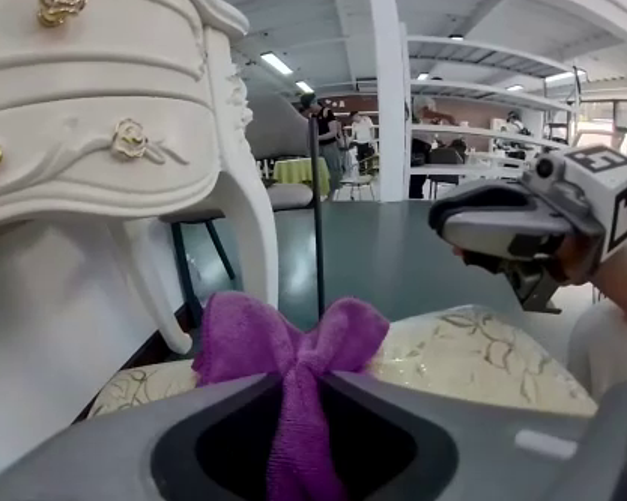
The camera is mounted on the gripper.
Pixel x=355, y=203 is at a depth of 2282 millimeters.
The estimated distance from pixel x=253, y=221 to pixel x=331, y=390 is 298 millimeters.
The range from the camera to pixel x=331, y=390 is 84 millimeters.
In camera coordinates, pixel x=125, y=113 has a depth of 116 millimeters.
From where the picture was taken, pixel x=253, y=221 is about 345 millimeters away.
